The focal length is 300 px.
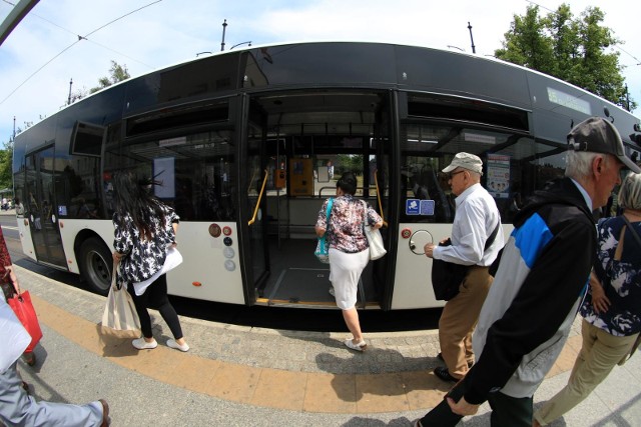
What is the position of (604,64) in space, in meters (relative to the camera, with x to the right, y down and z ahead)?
(12.75, -6.70, 13.50)

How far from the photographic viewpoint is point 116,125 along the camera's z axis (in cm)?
374

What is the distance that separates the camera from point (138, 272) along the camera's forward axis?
8.59 feet

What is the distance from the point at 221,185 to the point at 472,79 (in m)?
2.81

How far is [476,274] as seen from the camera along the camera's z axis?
2.17 m

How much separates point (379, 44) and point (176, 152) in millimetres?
2477

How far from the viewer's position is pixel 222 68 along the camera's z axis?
126 inches

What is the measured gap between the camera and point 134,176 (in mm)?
2654

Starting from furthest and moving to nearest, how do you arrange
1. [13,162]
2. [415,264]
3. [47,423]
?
[13,162] → [415,264] → [47,423]

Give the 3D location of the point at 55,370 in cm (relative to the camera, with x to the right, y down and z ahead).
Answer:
(-242, 144, 275)

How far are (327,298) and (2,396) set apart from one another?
9.13ft

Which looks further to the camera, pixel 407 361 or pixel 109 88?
pixel 109 88

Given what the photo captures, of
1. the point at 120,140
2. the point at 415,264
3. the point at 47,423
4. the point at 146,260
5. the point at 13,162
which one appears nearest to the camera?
the point at 47,423

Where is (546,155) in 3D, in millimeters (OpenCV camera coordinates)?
(2431, -625, 3236)

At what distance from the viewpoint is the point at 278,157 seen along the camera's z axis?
21.2 ft

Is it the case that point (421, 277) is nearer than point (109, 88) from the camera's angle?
Yes

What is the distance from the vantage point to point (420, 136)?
2973mm

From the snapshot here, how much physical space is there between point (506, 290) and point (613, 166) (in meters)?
0.63

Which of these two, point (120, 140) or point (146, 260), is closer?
point (146, 260)

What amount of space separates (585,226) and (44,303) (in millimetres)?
5750

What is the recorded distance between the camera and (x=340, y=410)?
2.23m

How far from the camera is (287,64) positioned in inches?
119

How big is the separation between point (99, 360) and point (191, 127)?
248cm
